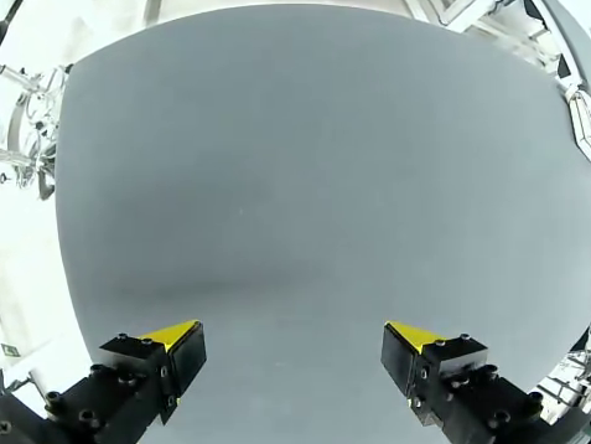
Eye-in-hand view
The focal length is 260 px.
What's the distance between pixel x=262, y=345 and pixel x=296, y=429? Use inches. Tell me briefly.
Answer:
Roughly 5.1 inches in a straight line.
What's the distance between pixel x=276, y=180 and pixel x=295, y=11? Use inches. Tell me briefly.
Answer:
Roughly 8.5 inches in a straight line.
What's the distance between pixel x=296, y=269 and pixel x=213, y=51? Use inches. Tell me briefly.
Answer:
Roughly 9.7 inches in a straight line.
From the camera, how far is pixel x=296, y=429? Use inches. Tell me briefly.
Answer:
About 9.5 inches from the camera.
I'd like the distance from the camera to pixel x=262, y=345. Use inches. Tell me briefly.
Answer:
The camera is 9.3 inches from pixel x=262, y=345.
